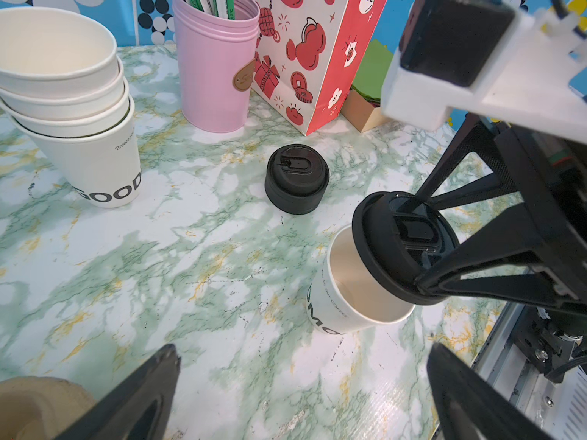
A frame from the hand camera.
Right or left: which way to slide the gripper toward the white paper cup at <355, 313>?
right
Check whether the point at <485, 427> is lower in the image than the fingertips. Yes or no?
yes
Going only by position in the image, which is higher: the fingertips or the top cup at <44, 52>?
the top cup at <44, 52>
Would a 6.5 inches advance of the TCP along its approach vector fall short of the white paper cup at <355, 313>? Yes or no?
no
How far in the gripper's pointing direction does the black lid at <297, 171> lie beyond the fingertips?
0.266 metres
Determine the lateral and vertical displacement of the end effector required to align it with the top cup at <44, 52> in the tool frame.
0.213 metres left, 0.102 metres up
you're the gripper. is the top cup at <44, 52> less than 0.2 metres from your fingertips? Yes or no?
no
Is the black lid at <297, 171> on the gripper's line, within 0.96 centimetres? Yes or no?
no
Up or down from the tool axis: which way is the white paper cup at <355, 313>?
down
